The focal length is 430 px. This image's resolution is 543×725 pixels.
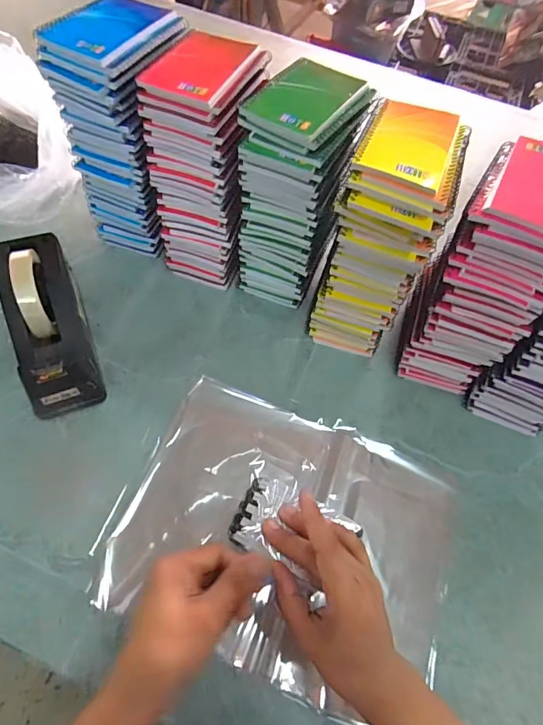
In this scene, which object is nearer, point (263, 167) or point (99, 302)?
point (263, 167)

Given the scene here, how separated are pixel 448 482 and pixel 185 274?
44.4 cm

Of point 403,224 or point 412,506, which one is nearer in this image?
point 403,224

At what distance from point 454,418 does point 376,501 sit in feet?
0.514

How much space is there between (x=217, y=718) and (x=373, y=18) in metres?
2.632

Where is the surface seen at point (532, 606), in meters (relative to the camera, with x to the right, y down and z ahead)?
(0.272, 0.254, 0.446)

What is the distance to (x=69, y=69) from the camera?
447 mm

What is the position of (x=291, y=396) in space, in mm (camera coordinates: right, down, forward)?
(25, 42, 531)

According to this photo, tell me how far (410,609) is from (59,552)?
358mm

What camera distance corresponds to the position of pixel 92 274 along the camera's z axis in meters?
0.607

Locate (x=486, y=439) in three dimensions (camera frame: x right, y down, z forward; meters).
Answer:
(0.266, 0.096, 0.529)

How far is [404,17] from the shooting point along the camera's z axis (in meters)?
2.087

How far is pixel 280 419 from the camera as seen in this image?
520mm

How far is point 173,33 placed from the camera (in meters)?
0.477

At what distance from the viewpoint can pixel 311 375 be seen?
553 mm

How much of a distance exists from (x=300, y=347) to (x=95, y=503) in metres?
0.309

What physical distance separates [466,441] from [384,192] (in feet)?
1.040

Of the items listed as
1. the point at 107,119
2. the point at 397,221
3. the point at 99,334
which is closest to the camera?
the point at 397,221

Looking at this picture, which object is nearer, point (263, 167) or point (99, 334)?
point (263, 167)

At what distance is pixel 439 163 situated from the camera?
0.397 metres

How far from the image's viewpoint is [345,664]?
0.923ft

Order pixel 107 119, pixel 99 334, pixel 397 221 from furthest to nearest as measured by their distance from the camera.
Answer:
1. pixel 99 334
2. pixel 107 119
3. pixel 397 221

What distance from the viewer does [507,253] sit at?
14.99 inches
